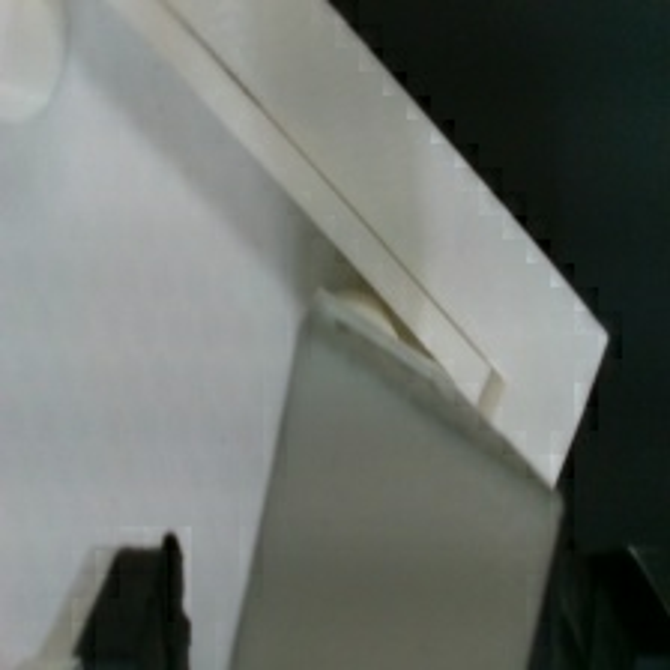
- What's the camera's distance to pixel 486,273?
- 0.119 m
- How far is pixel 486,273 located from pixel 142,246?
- 0.099 m
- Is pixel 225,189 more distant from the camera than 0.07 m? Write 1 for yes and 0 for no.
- 1
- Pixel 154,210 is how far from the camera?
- 0.141 m
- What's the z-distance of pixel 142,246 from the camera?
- 0.142 m
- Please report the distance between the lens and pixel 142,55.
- 0.137 m
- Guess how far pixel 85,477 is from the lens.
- 0.147 m
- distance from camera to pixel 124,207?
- 0.141 m
